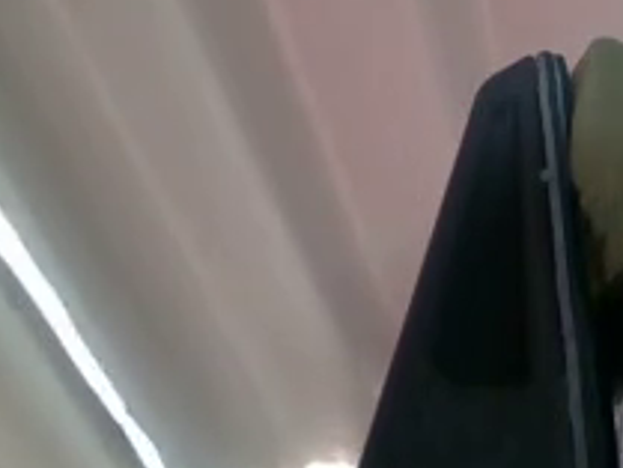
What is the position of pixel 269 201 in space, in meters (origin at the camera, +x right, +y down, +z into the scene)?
(-0.035, -0.032, 0.894)

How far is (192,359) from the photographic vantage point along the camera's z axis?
100.1cm

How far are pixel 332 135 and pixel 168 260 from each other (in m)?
0.186

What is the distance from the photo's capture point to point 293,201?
2.994 feet

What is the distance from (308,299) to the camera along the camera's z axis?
0.982 meters

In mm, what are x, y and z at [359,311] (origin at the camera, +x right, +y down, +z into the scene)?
(52, 78, 1032)

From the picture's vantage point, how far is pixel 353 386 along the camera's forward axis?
1091 mm

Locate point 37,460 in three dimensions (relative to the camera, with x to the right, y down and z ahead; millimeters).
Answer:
(-254, 212, 1016)

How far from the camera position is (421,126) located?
35.61 inches

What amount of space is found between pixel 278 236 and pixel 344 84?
0.513 feet

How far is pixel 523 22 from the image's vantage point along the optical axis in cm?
89.7

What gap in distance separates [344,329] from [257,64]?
326 millimetres

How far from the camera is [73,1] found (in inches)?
29.65

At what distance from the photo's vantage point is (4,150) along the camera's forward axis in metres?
0.789

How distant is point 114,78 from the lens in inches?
31.55
